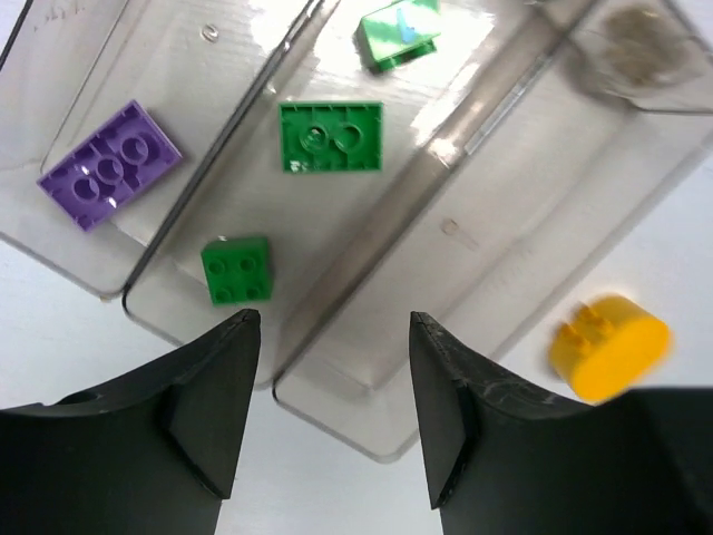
How far would I have to move to get from the green brick at x=236, y=264 to the rounded yellow oval lego at x=613, y=342 in a straight line? Use a full sentence.
Answer:
The actual distance between the green brick at x=236, y=264 and the rounded yellow oval lego at x=613, y=342 is close to 21.3 centimetres.
Can I get the width of the rounded yellow oval lego at x=613, y=342? Use a full sentence.
Answer:
The estimated width of the rounded yellow oval lego at x=613, y=342 is 5.7 centimetres.
What's the range from the camera to the rounded yellow oval lego at x=613, y=342? Use a full sentence.
Answer:
The z-distance from the camera to the rounded yellow oval lego at x=613, y=342 is 24.5 centimetres.
